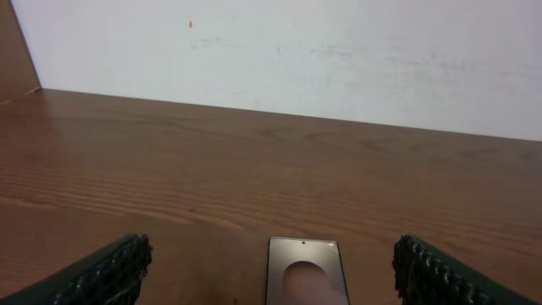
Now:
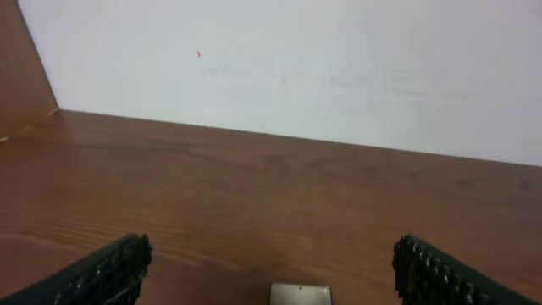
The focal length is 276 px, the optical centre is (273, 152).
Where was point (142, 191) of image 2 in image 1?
[128, 158]
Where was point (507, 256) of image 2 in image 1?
[518, 215]
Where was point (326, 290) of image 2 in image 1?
[332, 244]
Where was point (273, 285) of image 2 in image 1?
[273, 239]
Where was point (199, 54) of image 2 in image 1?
[191, 24]
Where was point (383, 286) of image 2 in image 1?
[392, 242]
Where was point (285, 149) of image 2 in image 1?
[281, 124]
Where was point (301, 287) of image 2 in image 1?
[304, 242]
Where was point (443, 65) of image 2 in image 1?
[438, 35]
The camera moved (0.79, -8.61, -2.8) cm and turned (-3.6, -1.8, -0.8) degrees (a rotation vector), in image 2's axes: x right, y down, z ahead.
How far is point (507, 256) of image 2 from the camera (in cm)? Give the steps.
In image 1: (518, 215)
Lens distortion: small
Corrected for the turn = (518, 215) rotated by (3.6, 1.8, 0.8) degrees = (530, 202)
Disparity in y = 202 − 256 = -54 px
Pixels from centre = 202 − 152 = 50 px
Depth = (focal length × move down − pixels from centre × move ahead) / disparity = (276 × (-8.61) − 50 × (-2.8)) / (-54) = (-2376.36 − (-140)) / (-54) = -2236.36 / (-54) = 41.4 cm
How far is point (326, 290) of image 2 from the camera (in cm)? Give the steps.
In image 1: (332, 244)
Lens distortion: small
Corrected for the turn = (332, 244) rotated by (3.6, 1.8, 0.8) degrees = (339, 227)
Disparity in y = 227 − 290 = -63 px
Pixels from centre = 227 − 152 = 75 px
Depth = (focal length × move down − pixels from centre × move ahead) / disparity = (276 × (-8.61) − 75 × (-2.8)) / (-63) = (-2376.36 − (-210)) / (-63) = -2166.36 / (-63) = 34.4 cm
